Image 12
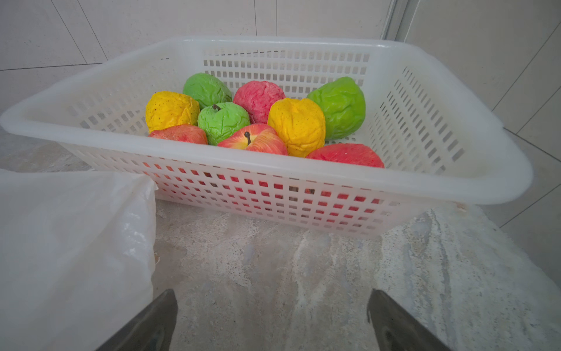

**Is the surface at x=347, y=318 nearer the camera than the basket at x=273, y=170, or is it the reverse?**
the basket at x=273, y=170

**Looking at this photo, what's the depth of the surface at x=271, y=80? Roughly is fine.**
31 centimetres

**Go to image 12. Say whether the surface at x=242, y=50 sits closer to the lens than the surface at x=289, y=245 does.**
nope

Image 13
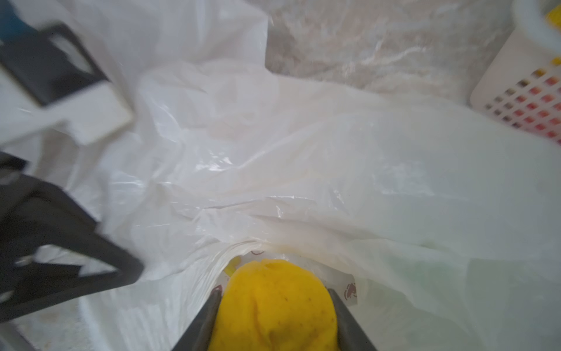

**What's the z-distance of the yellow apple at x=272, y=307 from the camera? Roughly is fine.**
7 centimetres

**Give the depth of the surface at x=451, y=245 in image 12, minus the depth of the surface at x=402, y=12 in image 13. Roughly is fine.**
-10 centimetres

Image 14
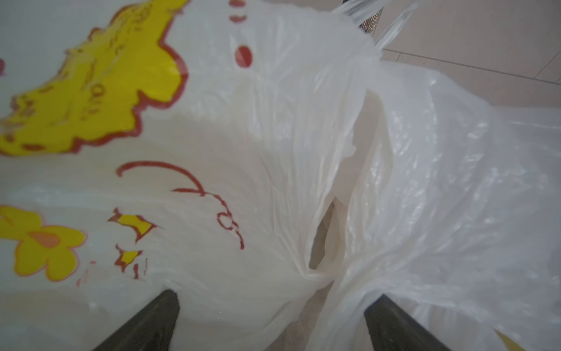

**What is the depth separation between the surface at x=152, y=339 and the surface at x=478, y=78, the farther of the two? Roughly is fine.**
31 centimetres

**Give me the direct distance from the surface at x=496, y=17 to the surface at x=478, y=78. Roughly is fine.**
9 centimetres

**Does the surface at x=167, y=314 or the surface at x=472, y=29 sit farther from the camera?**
the surface at x=472, y=29

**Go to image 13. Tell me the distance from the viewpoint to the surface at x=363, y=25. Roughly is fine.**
29 centimetres

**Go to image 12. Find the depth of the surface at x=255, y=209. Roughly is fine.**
18 centimetres

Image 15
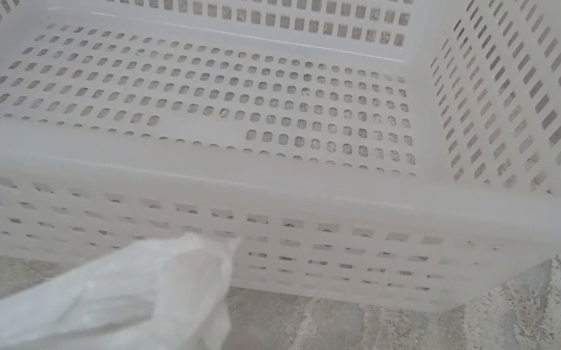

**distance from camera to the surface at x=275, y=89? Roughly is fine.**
31 centimetres

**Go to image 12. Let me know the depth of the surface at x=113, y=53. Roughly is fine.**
35 centimetres

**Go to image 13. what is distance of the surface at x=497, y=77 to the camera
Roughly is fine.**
20 centimetres

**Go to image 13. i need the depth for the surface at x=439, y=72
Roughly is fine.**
26 centimetres

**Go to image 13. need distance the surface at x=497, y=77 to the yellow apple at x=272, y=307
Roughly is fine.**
29 centimetres

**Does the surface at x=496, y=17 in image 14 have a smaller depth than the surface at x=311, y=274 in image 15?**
nope

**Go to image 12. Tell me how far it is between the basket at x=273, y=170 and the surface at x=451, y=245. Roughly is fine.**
20 centimetres

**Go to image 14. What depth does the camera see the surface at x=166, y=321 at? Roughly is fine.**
8 centimetres

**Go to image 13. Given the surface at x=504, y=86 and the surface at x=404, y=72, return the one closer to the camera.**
the surface at x=504, y=86

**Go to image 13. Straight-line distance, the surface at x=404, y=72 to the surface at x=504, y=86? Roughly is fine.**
10 centimetres

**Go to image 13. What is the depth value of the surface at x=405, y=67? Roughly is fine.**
27 centimetres

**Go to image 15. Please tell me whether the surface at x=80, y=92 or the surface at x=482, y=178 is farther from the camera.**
the surface at x=80, y=92

